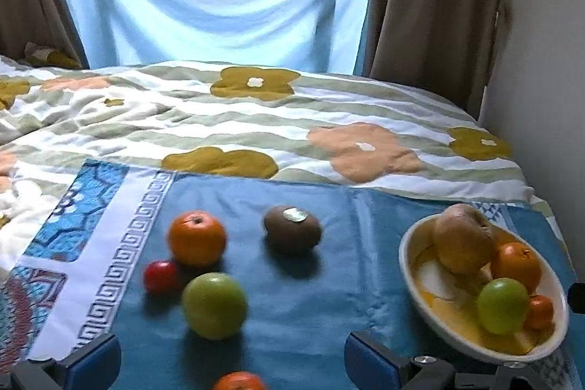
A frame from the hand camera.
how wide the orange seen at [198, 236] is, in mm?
56 millimetres
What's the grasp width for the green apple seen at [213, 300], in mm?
51 millimetres
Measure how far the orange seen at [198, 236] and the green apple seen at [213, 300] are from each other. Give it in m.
0.085 metres
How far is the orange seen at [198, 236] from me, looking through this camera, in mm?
379 millimetres
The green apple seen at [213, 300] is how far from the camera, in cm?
31.4 centimetres
